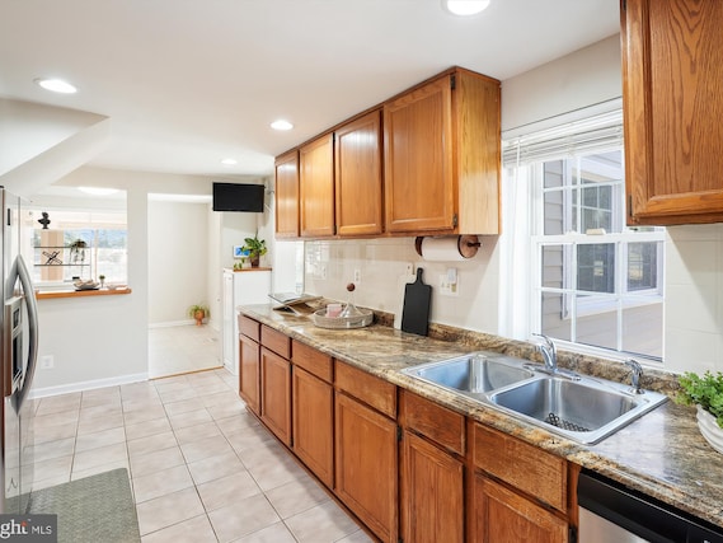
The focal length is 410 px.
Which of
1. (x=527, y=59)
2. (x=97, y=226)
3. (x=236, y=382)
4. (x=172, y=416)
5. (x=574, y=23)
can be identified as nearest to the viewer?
(x=574, y=23)

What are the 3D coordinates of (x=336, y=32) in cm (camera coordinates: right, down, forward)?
(-10, -96, 165)

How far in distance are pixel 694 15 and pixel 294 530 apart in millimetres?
2549

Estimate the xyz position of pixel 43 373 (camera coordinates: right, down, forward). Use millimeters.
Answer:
(-2986, 958, 3963)

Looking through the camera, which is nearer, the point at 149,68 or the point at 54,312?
the point at 149,68

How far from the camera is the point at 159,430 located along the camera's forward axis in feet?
10.7

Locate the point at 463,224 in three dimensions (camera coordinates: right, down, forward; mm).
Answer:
(481, -221, 1907)

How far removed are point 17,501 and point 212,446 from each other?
3.83 ft

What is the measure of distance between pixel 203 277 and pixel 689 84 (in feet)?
24.6

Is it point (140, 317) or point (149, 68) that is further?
point (140, 317)

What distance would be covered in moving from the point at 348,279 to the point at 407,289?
822mm

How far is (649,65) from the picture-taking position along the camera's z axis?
118 centimetres

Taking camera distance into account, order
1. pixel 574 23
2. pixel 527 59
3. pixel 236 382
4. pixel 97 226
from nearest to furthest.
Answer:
1. pixel 574 23
2. pixel 527 59
3. pixel 236 382
4. pixel 97 226

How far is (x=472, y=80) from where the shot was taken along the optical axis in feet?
6.41

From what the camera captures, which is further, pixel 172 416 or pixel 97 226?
pixel 97 226

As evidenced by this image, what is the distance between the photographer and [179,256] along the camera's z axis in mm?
7307

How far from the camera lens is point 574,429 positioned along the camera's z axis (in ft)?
5.18

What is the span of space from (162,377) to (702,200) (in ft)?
15.9

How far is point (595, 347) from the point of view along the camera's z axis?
1.83 meters

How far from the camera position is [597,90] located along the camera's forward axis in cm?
167

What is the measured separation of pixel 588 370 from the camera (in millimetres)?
1678

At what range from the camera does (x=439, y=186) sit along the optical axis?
1.97 m

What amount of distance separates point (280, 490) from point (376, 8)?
2479 millimetres
